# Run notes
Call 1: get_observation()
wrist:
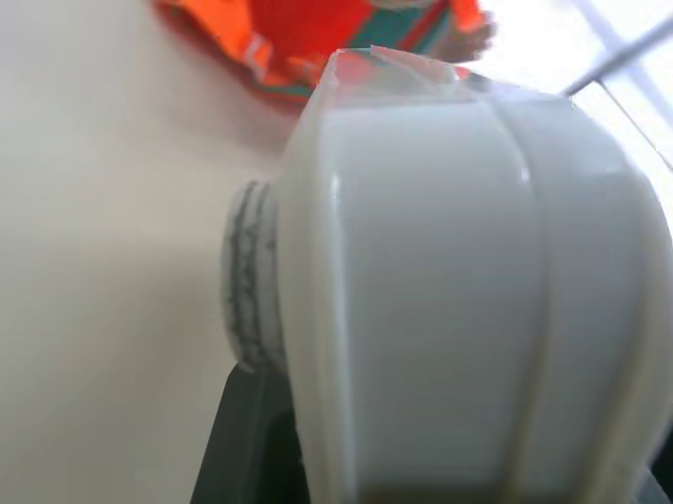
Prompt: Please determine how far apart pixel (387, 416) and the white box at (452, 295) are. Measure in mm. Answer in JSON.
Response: {"result_mm": 19}

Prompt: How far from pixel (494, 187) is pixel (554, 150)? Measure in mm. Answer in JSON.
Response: {"result_mm": 12}

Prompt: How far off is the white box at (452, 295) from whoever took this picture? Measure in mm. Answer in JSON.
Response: {"result_mm": 57}

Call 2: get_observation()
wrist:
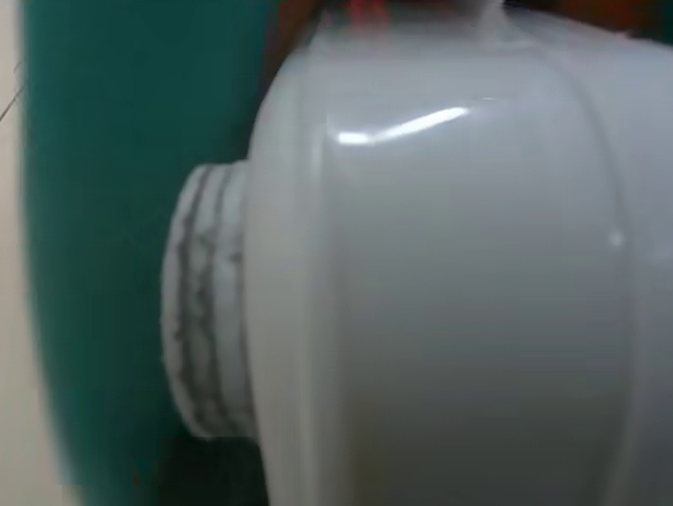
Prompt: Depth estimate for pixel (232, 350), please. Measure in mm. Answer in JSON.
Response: {"result_mm": 61}

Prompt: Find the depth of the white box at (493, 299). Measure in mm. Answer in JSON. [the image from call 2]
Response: {"result_mm": 55}

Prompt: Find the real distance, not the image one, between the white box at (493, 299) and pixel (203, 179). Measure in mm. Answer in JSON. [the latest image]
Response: {"result_mm": 34}

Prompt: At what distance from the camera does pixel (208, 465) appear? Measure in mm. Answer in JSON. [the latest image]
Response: {"result_mm": 66}

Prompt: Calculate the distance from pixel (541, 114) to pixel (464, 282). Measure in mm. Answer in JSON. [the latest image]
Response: {"result_mm": 20}

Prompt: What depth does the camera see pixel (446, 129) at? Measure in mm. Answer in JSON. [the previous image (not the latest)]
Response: {"result_mm": 64}

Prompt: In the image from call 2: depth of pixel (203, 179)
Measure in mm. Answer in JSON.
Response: {"result_mm": 67}

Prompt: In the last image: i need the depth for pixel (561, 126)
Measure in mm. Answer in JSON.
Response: {"result_mm": 60}

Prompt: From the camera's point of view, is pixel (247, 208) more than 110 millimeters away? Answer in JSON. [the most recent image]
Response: {"result": false}

